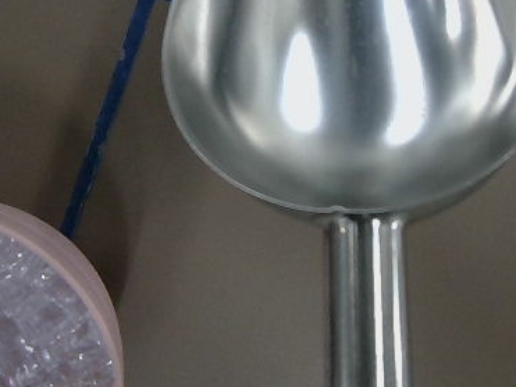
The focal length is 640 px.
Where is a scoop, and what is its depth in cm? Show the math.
Position in the image: (362, 38)
Edge pixels: (164, 54), (507, 157)
Apparent size = √((507 − 164)² + (157 − 54)²) = 358 px
Actual size ≈ 9.2 cm
Distance from the camera = focal length × actual size ÷ apparent size = 640 × 9.2 ÷ 358 = 16.4 cm
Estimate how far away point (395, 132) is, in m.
0.148
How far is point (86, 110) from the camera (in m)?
0.387
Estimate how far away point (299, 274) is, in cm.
41.0
